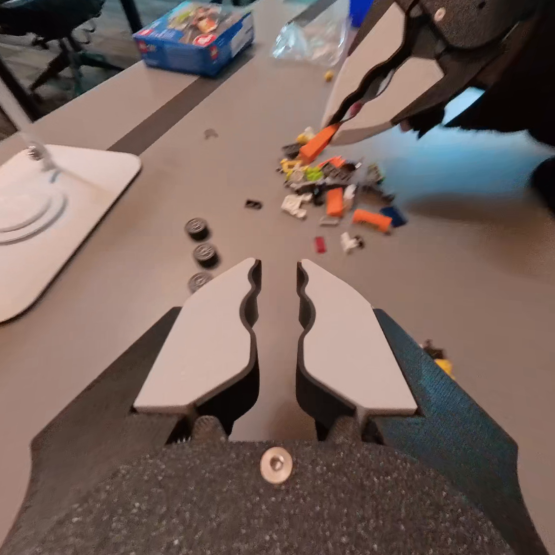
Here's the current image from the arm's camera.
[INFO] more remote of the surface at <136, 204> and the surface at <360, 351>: the surface at <136, 204>
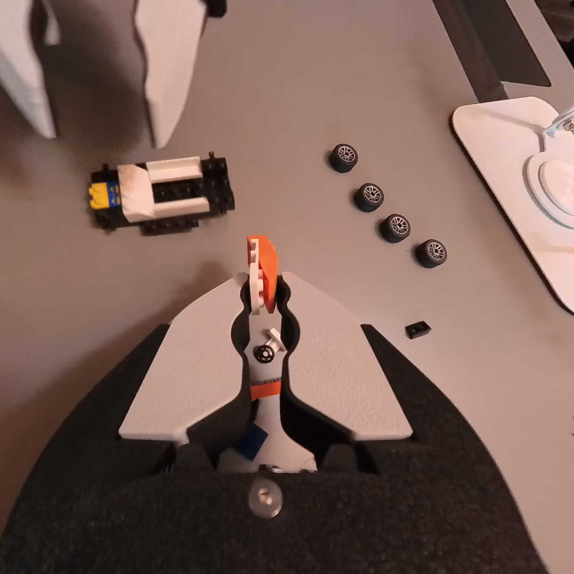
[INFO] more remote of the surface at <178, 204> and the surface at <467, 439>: the surface at <178, 204>
